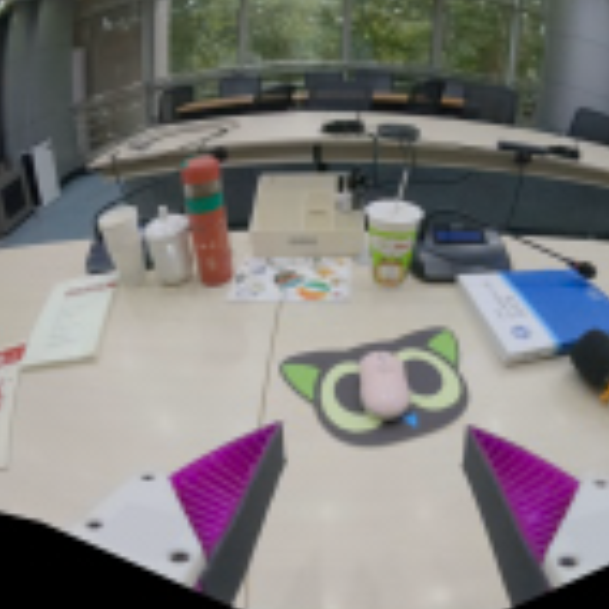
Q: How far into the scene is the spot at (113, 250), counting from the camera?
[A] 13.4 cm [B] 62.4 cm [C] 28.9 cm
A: B
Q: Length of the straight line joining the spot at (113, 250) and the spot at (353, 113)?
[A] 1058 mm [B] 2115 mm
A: B
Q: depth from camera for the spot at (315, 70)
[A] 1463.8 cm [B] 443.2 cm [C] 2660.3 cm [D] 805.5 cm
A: B
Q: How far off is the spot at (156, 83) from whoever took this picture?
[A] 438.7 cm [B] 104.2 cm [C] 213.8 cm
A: A
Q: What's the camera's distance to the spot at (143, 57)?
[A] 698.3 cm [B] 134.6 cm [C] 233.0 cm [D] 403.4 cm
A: D
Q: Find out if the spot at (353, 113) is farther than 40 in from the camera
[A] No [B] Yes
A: B
